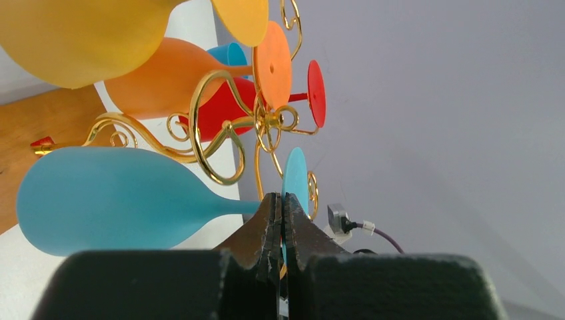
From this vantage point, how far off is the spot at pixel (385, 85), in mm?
757mm
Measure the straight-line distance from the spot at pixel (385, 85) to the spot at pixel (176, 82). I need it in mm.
626mm
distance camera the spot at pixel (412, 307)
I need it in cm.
2.9cm
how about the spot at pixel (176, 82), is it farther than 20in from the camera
no
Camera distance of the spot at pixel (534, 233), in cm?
72.6cm
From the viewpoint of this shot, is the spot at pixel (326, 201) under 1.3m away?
yes
